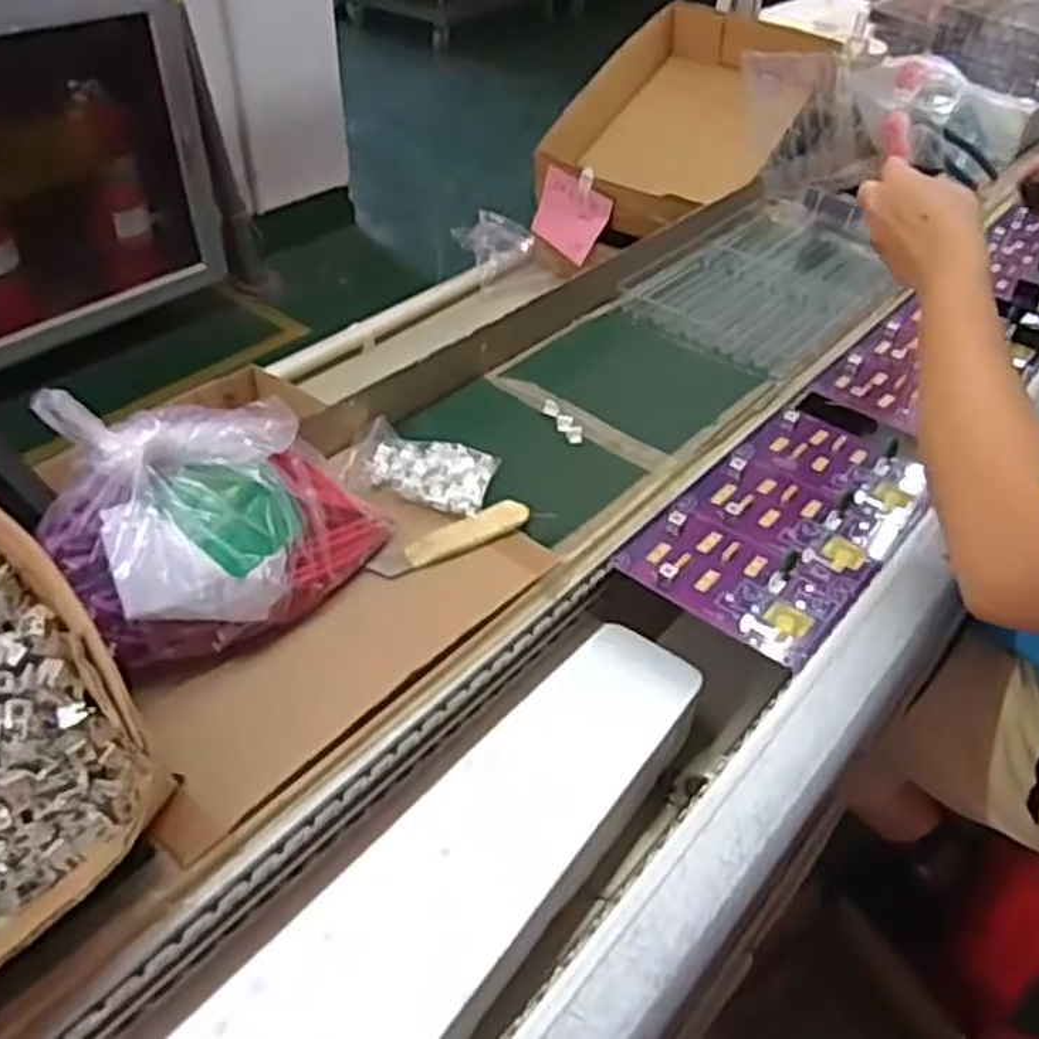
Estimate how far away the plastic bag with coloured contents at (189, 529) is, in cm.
52.4
